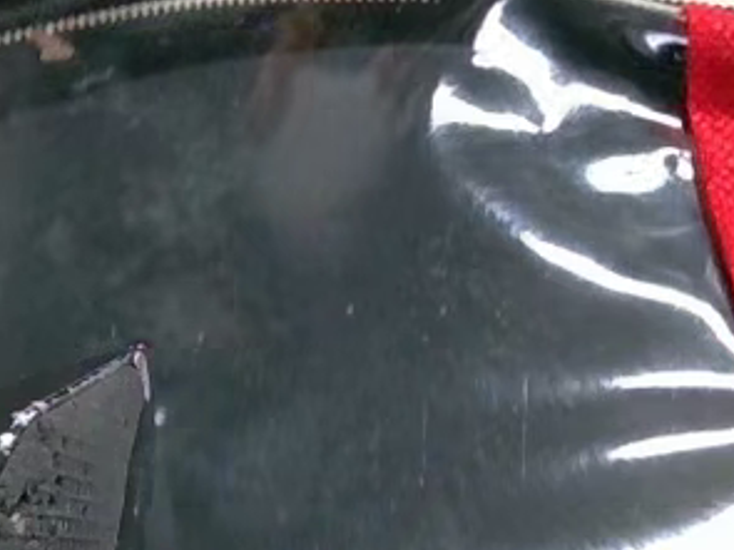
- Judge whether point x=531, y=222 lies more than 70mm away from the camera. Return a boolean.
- True
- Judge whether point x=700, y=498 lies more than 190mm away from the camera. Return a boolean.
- False
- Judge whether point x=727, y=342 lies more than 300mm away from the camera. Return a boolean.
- False
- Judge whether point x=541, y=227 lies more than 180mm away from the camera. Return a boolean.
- False
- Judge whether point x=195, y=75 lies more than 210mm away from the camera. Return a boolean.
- False
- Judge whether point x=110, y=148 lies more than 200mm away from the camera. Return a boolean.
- False
